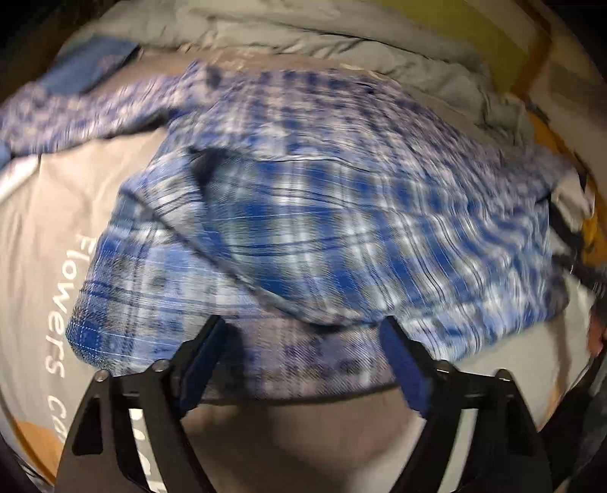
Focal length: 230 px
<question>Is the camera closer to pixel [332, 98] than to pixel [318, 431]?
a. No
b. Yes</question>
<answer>a</answer>
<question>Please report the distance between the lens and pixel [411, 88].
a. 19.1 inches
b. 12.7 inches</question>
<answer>a</answer>
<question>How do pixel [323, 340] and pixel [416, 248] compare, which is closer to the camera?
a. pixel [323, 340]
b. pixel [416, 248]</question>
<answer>a</answer>
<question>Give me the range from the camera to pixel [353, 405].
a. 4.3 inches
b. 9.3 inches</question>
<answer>a</answer>
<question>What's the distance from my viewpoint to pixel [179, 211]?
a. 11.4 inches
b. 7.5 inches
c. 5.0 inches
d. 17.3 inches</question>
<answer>c</answer>
